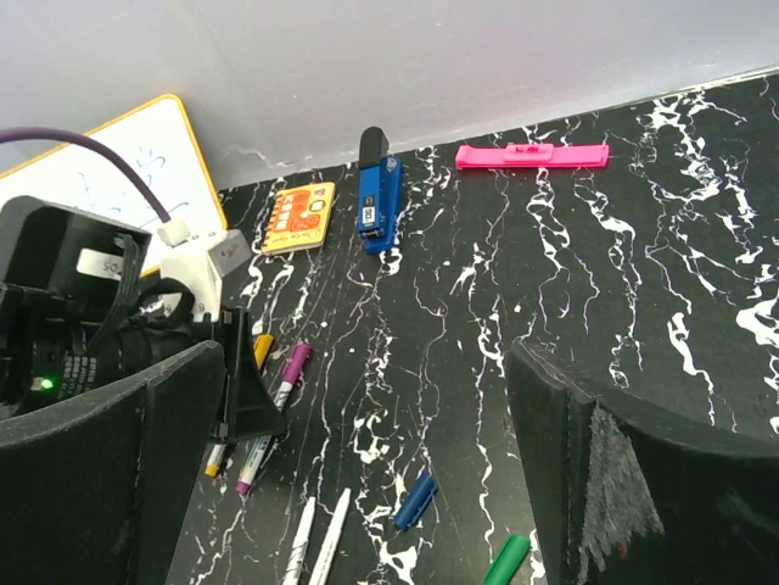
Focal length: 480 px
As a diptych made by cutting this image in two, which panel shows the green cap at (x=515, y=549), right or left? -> right
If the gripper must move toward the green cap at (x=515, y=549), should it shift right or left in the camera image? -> right
